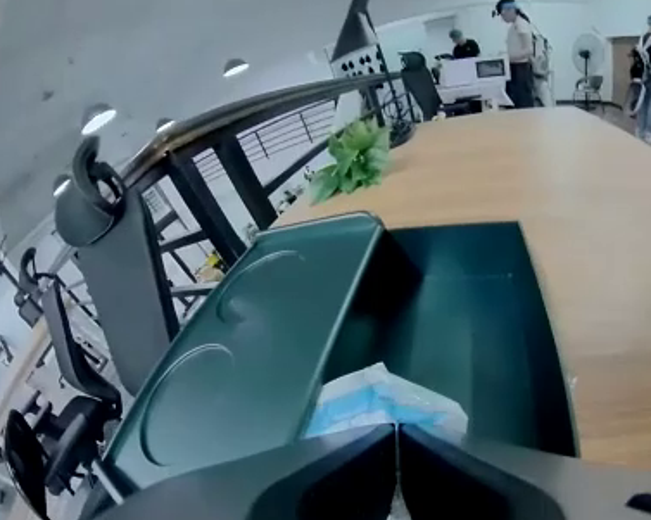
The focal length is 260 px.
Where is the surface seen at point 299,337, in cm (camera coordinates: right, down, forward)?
(-1.7, 4.6, 15.4)

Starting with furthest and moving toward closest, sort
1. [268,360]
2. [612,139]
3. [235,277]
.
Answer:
[612,139]
[235,277]
[268,360]

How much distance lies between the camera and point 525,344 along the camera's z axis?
0.14 m

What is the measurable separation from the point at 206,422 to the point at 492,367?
0.19m

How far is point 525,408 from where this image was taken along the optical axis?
113 mm

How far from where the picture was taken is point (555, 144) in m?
0.40

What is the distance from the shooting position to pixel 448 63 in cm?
209.2

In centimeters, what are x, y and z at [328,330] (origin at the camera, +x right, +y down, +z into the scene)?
(0.1, 4.1, 14.9)

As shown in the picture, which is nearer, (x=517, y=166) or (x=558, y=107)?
(x=517, y=166)

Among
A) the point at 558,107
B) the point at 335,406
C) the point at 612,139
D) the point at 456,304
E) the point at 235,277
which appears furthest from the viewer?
the point at 558,107

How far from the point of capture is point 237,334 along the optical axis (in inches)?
7.17

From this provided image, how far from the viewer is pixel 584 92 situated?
10.123ft

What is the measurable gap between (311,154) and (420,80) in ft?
5.66

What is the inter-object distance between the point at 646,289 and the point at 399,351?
0.761 ft

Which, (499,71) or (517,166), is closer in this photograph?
(517,166)

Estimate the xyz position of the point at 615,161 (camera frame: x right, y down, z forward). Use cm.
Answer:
(48.9, -20.5, 27.1)

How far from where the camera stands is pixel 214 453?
0.11 metres

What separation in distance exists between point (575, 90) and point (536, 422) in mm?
6642

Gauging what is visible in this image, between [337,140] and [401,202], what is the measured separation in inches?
7.89

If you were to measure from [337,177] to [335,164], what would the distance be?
3.4 centimetres

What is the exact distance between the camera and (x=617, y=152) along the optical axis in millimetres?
291

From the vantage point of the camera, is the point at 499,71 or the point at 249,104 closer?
the point at 249,104

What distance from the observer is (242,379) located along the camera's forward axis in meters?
0.15
